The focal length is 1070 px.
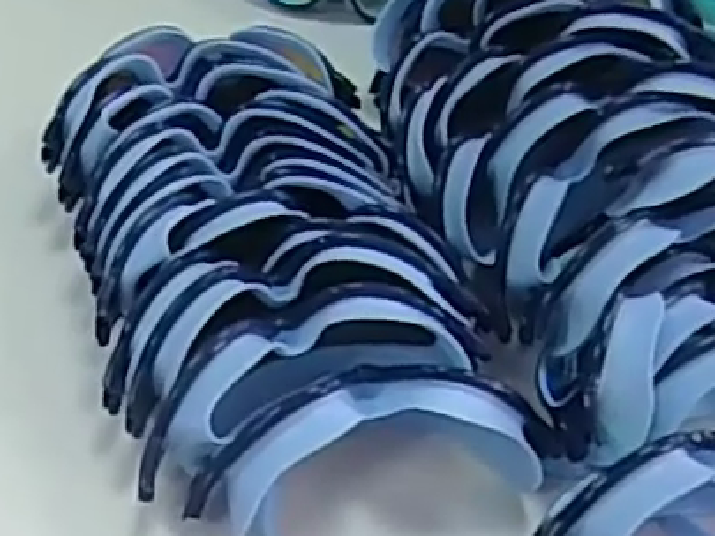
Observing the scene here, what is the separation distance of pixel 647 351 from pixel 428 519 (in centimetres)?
10.9

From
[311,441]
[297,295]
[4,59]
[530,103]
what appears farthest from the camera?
[4,59]

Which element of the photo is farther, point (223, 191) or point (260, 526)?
point (223, 191)

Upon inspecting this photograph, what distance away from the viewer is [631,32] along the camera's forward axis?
500mm

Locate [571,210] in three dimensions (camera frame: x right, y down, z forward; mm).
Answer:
(95, -26, 482)

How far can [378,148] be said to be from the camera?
0.54 metres

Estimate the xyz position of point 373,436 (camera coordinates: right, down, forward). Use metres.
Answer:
(0.006, 0.072, 0.462)

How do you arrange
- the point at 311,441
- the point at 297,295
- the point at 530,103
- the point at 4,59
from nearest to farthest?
the point at 311,441 < the point at 297,295 < the point at 530,103 < the point at 4,59

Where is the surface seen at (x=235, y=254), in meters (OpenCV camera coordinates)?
(-0.052, -0.006, 0.454)

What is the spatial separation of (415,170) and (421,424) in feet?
0.42

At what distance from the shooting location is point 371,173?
20.44 inches

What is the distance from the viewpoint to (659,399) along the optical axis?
42.5cm

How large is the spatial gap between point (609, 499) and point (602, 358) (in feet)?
0.19

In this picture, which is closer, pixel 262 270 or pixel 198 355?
pixel 198 355

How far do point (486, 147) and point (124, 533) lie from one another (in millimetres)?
233

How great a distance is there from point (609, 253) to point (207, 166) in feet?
0.61

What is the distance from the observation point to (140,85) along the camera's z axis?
53.2 cm

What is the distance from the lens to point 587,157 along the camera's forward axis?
485mm

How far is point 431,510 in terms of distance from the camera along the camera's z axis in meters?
0.44

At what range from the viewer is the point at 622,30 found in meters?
0.50

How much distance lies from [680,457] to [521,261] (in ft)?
0.35

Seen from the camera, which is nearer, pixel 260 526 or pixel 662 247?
pixel 260 526

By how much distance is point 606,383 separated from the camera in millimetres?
425
